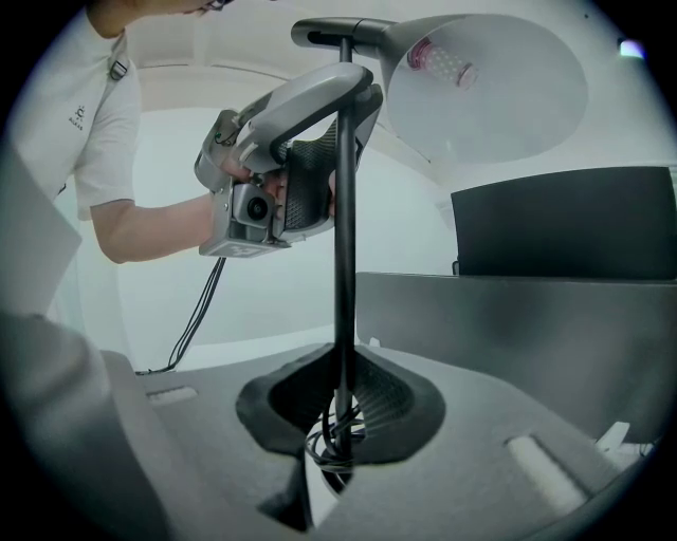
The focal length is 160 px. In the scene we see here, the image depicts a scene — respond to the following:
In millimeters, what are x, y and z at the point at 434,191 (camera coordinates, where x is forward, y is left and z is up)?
(2438, -1640, 1355)

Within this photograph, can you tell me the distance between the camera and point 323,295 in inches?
41.25

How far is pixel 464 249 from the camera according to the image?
1.202 ft

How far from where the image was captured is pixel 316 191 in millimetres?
133

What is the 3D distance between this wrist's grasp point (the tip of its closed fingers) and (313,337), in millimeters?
579

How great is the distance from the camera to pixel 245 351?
51.0cm

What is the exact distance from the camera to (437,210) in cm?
243.8

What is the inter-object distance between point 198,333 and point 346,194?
97.8 cm

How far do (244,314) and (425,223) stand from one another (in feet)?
8.205

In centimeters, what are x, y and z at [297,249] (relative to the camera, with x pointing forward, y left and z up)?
(97.5, 26.9, 11.7)

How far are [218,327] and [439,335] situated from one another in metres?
0.977

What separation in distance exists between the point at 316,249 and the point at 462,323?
0.911 meters

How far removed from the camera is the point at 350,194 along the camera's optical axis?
97 millimetres

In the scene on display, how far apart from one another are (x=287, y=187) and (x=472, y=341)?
0.364 metres

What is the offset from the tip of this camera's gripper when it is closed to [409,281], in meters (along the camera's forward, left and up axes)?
(0.243, -0.164, 0.023)

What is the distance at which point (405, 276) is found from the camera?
14.13 inches

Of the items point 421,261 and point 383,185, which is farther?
point 421,261

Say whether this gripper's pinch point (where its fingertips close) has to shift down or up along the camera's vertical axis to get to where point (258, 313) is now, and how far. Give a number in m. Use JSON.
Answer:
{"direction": "down", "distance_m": 0.202}

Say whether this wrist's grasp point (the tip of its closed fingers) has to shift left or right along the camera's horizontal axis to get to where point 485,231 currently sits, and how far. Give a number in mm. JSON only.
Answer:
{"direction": "right", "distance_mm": 364}

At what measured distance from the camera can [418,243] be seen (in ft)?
6.929

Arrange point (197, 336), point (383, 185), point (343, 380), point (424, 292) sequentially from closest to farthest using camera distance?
1. point (343, 380)
2. point (424, 292)
3. point (197, 336)
4. point (383, 185)

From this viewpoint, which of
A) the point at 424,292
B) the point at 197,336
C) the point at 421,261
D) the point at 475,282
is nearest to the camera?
the point at 475,282

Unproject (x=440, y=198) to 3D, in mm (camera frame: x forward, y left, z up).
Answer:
(2540, -1831, 1299)

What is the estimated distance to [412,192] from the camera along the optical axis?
2094 millimetres

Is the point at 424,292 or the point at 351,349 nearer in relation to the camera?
the point at 351,349

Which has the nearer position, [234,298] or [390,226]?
[234,298]

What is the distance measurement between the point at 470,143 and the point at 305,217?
3.761 meters
